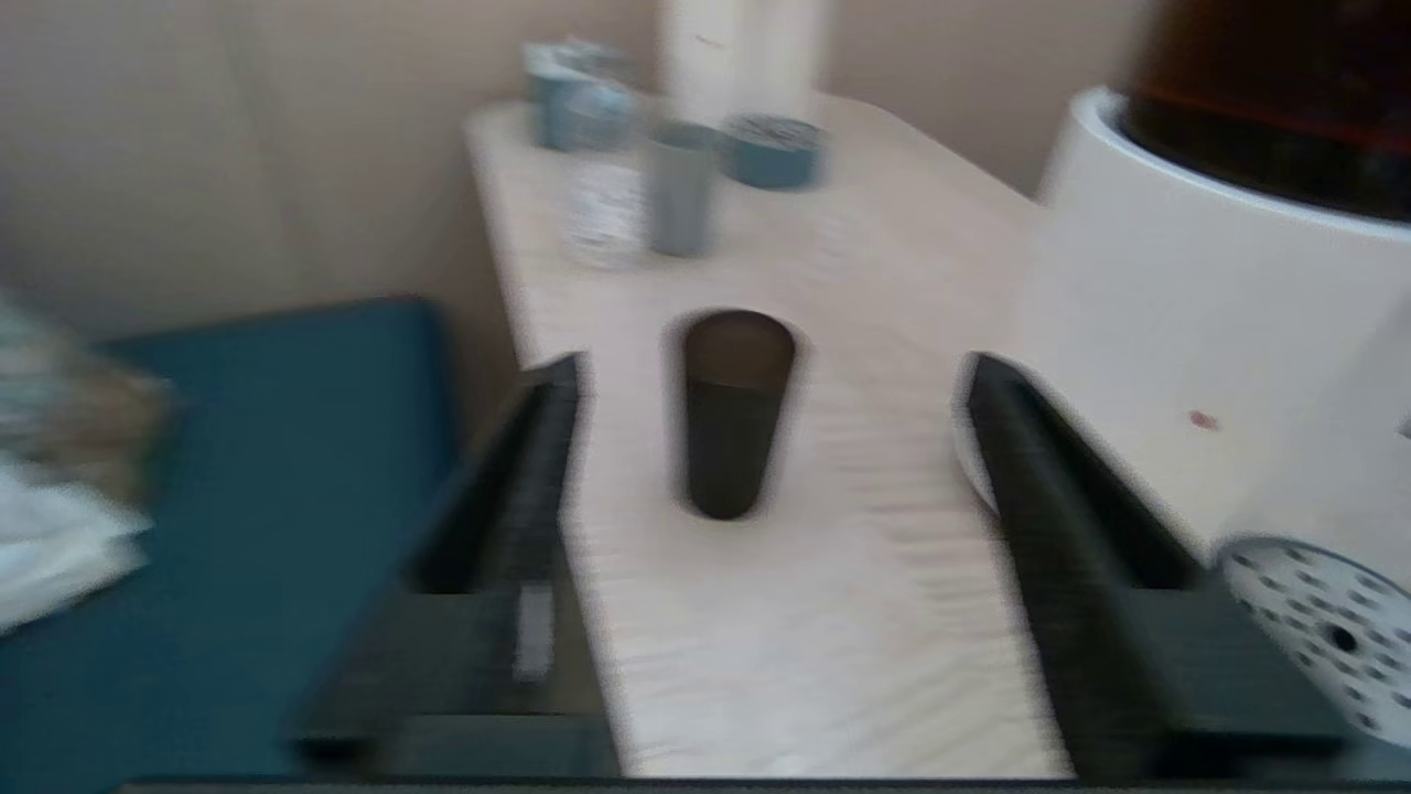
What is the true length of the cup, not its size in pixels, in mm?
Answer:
128 millimeters
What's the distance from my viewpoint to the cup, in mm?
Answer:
398 millimeters
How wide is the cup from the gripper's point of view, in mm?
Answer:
56 millimeters
